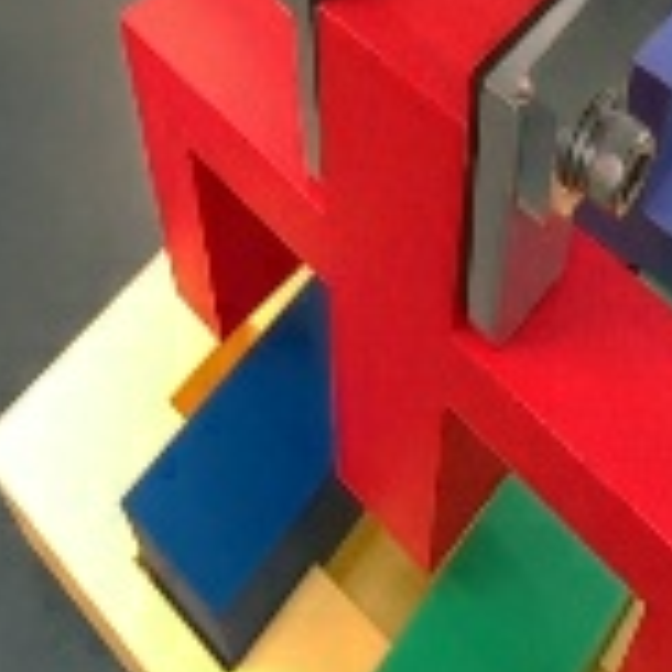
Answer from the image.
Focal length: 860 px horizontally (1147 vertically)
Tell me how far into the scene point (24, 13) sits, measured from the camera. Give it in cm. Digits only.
44.0
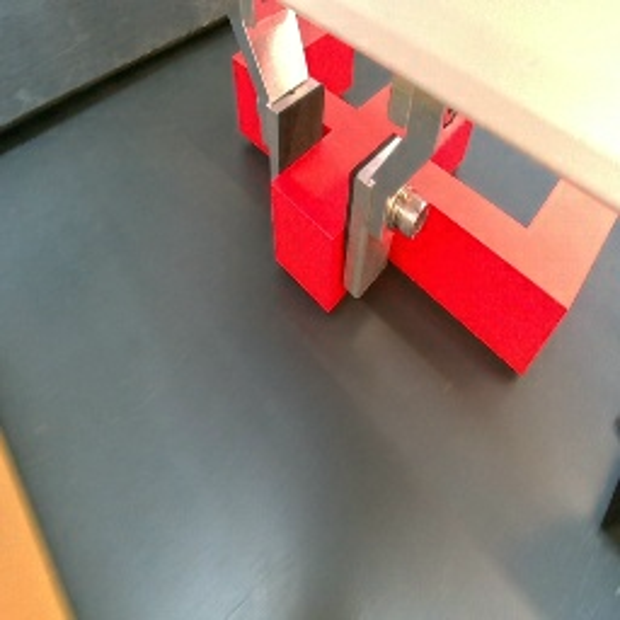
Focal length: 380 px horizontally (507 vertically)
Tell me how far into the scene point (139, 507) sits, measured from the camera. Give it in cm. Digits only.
11.6
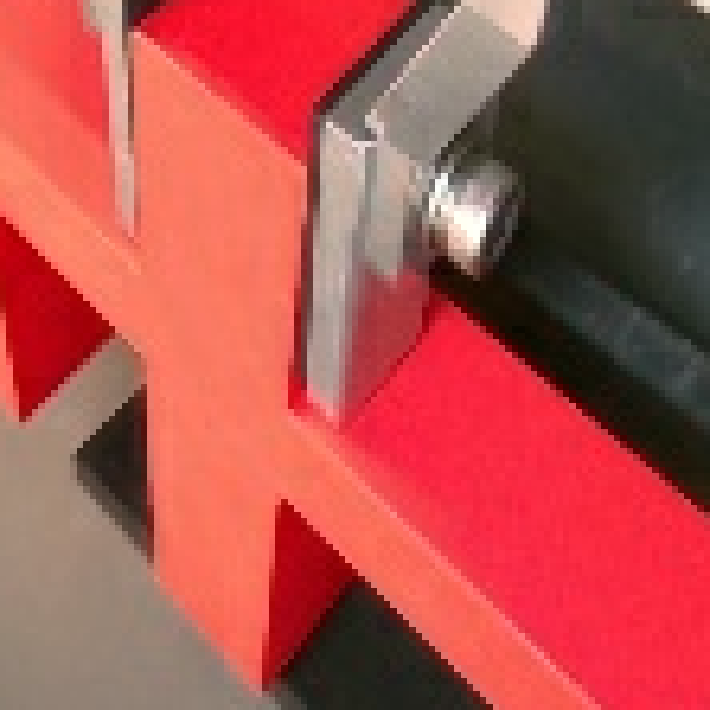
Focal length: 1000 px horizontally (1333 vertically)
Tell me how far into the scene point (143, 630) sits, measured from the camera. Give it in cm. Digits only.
26.2
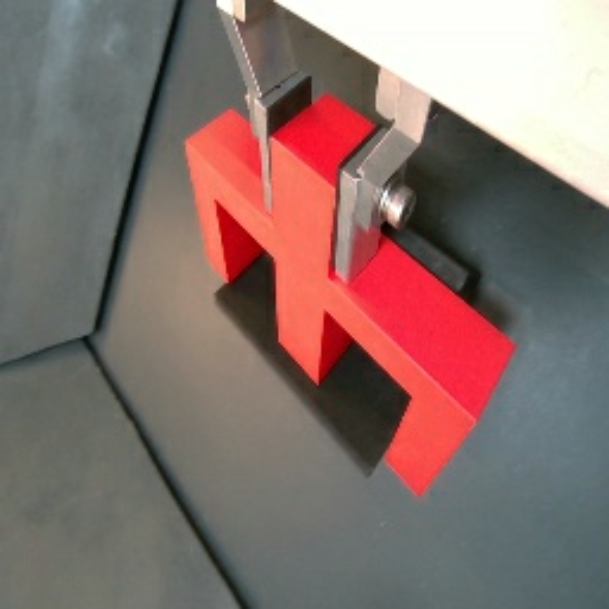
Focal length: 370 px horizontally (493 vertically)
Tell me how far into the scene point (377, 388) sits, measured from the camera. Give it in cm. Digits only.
19.6
